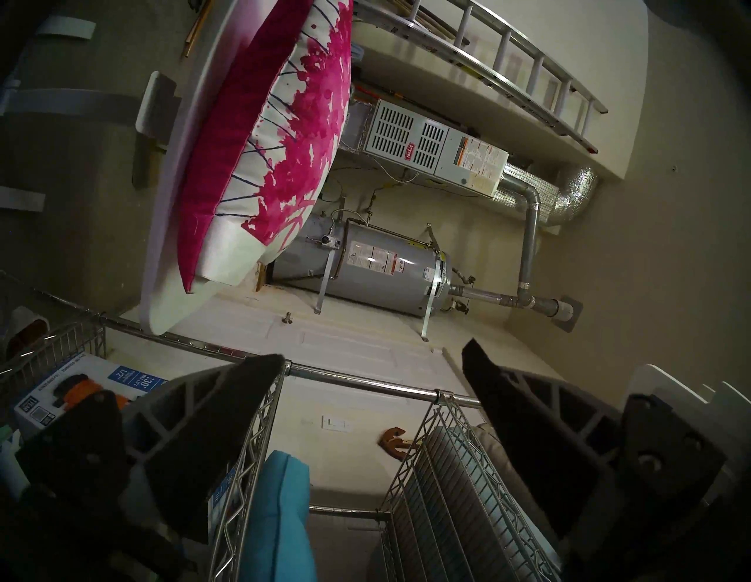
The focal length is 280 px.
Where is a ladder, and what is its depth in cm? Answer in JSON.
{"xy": [368, 13], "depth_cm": 126.1}
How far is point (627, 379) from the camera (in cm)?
168.2
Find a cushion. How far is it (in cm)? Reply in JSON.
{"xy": [262, 156], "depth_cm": 30.7}
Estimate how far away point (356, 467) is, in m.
0.94
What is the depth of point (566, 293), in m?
2.43
